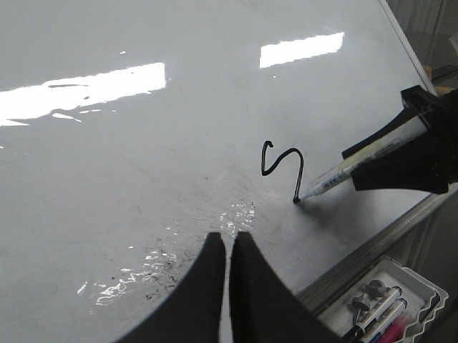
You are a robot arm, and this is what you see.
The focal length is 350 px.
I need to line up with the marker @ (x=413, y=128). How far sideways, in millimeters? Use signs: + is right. +154
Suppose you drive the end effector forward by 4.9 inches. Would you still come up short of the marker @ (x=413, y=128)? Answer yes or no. Yes
